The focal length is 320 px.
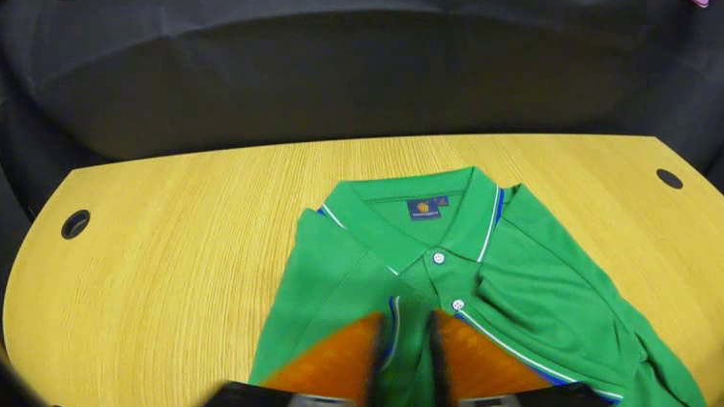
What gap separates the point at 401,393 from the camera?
0.453 ft

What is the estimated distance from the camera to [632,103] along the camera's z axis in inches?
13.00

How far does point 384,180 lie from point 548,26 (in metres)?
0.278

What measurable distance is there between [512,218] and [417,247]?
0.089 m

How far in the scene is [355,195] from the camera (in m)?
0.267

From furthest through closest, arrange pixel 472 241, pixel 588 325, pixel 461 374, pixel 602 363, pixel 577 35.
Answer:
pixel 577 35 → pixel 472 241 → pixel 588 325 → pixel 602 363 → pixel 461 374

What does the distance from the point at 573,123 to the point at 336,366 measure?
46.3 centimetres

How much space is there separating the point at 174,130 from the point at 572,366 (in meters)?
0.480

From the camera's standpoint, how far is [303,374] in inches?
3.60

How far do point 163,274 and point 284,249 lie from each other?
0.113 meters

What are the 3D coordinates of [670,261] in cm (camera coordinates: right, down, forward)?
(29.2, 7.0, 18.1)

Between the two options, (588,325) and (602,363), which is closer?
(602,363)

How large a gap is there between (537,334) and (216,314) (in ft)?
0.701

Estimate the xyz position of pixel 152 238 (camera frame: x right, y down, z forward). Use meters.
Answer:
(-0.205, 0.039, 0.248)

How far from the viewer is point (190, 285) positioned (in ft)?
0.684

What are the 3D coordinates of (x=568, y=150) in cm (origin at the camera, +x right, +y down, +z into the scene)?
(27.3, -8.0, 33.9)

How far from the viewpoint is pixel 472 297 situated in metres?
0.186

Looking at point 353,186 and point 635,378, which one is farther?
point 353,186

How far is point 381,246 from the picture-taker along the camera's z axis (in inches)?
8.82

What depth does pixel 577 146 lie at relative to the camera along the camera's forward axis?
346 mm

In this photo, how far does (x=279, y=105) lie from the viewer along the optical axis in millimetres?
336

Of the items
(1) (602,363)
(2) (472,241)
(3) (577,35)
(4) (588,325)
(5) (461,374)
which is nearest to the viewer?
(5) (461,374)

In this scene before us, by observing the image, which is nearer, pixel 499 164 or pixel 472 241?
pixel 472 241
